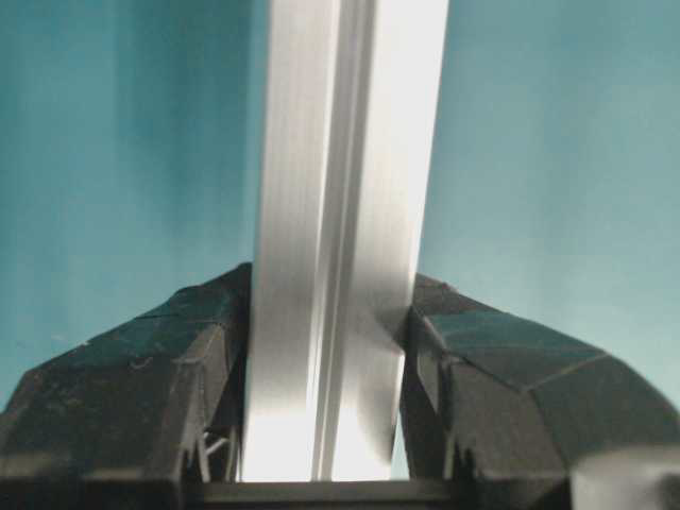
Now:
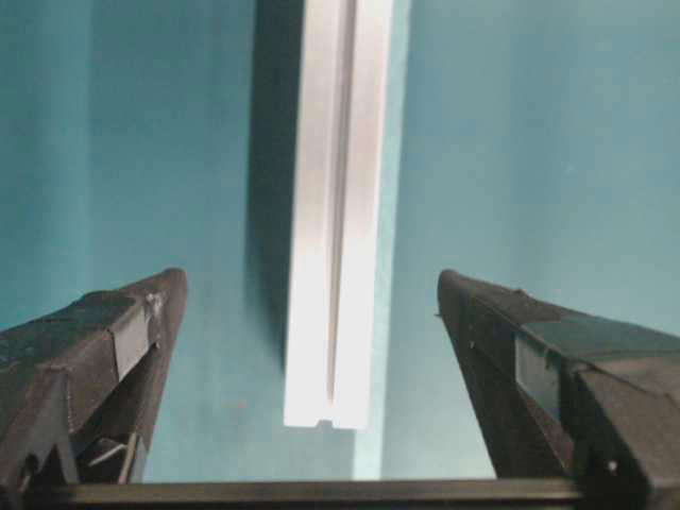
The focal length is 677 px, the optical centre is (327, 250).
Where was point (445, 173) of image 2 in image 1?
[502, 159]
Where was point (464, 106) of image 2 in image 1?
[534, 85]
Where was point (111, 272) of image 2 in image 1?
[137, 241]
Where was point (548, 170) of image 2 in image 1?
[615, 162]
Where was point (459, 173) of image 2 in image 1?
[517, 159]
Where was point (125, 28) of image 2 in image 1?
out of view
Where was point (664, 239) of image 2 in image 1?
out of view
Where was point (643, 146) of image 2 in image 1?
out of view
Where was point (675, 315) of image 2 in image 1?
out of view
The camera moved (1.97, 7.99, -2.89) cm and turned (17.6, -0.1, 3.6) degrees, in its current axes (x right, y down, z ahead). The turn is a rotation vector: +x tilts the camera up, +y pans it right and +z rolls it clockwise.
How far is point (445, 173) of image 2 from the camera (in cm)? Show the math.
Match in image 1: (502, 159)
Lens distortion: small
With the camera's turn undone = (502, 159) rotated by (-17.6, 0.1, -3.6) degrees = (504, 358)
Parallax in y = 358 − 173 = 185 px
Pixels from centre = 358 − 250 = 108 px
Depth = (focal length × move down − pixels from centre × move ahead) / parallax = (677 × 7.99 − 108 × (-2.89)) / 185 = (5409.23 − (-312.12)) / 185 = 5721.35 / 185 = 30.9 cm
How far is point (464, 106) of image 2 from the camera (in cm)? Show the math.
Match in image 1: (534, 85)
Lens distortion: small
With the camera's turn undone = (534, 85) rotated by (-17.6, 0.1, -3.6) degrees = (525, 284)
Parallax in y = 284 − 106 = 178 px
Pixels from centre = 284 − 250 = 34 px
Depth = (focal length × move down − pixels from centre × move ahead) / parallax = (677 × 7.99 − 34 × (-2.89)) / 178 = (5409.23 − (-98.26)) / 178 = 5507.49 / 178 = 30.9 cm
